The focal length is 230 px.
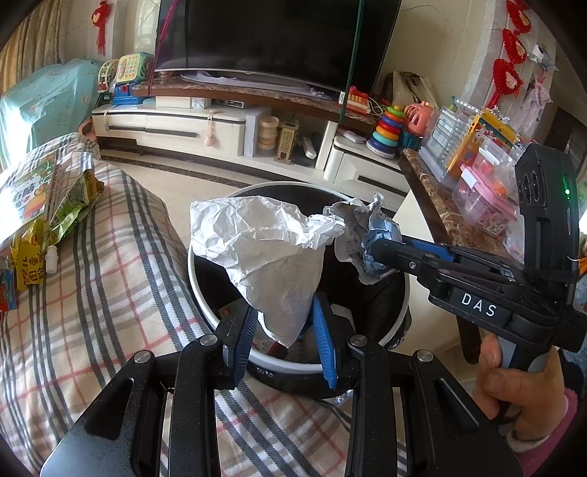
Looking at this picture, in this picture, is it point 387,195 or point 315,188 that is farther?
point 387,195

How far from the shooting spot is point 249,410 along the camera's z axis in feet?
0.39

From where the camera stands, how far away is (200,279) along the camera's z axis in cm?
16.2

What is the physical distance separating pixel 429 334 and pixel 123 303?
606mm

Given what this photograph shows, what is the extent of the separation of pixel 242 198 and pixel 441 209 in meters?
0.51

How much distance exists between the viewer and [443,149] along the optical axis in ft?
1.60

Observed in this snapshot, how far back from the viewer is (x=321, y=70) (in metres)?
0.82

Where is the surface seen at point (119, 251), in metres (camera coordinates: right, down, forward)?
(-0.155, 0.010, 0.174)

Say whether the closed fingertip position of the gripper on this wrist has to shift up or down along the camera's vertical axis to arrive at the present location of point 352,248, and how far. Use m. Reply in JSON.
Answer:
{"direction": "up", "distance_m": 0.029}

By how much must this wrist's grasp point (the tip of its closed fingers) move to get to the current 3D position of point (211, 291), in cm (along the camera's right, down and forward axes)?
(-5.6, 0.5, 4.2)

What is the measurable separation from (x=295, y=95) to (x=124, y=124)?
39.79 inches

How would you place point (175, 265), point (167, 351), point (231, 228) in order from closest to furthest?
point (231, 228) < point (167, 351) < point (175, 265)

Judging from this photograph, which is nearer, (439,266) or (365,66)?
(439,266)

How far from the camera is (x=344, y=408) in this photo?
0.15 metres

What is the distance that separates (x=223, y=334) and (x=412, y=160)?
2.424 ft

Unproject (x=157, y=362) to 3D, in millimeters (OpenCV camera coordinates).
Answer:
(-47, 46, 67)

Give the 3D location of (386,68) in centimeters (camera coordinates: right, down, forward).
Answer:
(54.7, -91.0, 83.9)

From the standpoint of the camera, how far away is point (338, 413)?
0.14 metres

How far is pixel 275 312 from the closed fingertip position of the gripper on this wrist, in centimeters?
2.4

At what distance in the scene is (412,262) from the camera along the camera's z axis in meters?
0.13

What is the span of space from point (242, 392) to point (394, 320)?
0.13 metres

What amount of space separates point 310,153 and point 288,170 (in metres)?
0.15

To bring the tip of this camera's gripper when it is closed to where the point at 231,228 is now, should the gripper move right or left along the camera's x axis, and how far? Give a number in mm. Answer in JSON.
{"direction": "left", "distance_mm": 23}

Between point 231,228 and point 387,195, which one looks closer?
point 231,228

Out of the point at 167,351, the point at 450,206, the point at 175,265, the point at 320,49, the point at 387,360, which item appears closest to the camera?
the point at 387,360

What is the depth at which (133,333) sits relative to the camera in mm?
139

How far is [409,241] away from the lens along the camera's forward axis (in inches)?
6.66
